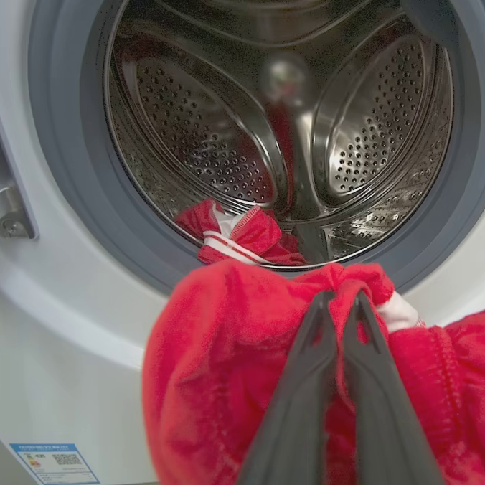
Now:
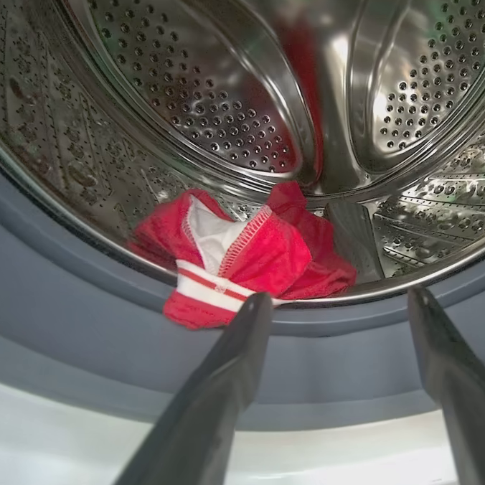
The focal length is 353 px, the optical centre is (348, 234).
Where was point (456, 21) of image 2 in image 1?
[385, 108]
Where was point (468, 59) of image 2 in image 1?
[395, 132]
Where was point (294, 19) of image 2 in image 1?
[277, 100]
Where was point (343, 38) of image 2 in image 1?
[309, 114]
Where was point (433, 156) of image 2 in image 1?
[373, 196]
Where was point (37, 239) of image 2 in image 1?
[142, 208]
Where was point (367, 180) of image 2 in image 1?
[326, 212]
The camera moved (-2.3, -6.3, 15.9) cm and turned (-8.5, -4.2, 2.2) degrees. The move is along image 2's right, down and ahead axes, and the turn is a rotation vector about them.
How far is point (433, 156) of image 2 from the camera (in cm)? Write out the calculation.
Same point in image 1: (373, 196)
Lens distortion: small
Without the rotation = (373, 196) rotated by (8.5, 4.2, -2.2) degrees = (398, 140)
Parallax in x = 398 - 433 = -35 px
Pixels from centre = 398 - 348 = 50 px
Depth = (focal length · move right - pixels from centre · move ahead) / parallax = (353 · (-2.3) - 50 · 15.9) / (-35) = (-811.9 - 795) / (-35) = -1606.9 / (-35) = 45.9 cm
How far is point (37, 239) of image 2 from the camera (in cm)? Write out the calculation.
Same point in image 1: (142, 208)
Lens distortion: too large to triangulate
Depth ≈ 14.6 cm
